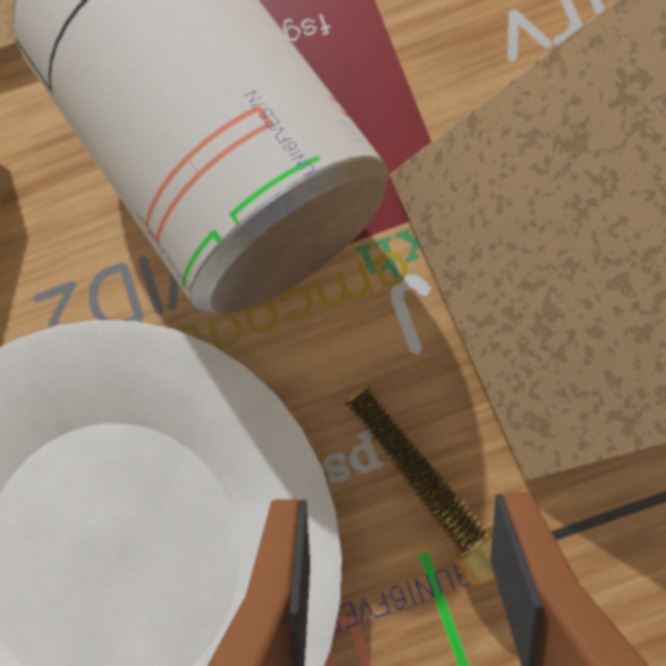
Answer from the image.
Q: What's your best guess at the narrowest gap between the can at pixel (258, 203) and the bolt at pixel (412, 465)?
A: 1.8 inches.
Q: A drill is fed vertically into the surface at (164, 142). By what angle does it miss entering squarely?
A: 22 deg.
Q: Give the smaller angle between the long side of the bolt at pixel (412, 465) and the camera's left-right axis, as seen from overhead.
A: 52 deg.
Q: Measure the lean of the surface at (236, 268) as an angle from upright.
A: 1 deg.
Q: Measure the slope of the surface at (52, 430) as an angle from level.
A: 25 deg.
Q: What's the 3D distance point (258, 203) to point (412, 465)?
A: 4.0 inches.
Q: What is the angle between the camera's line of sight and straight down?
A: 9 deg.
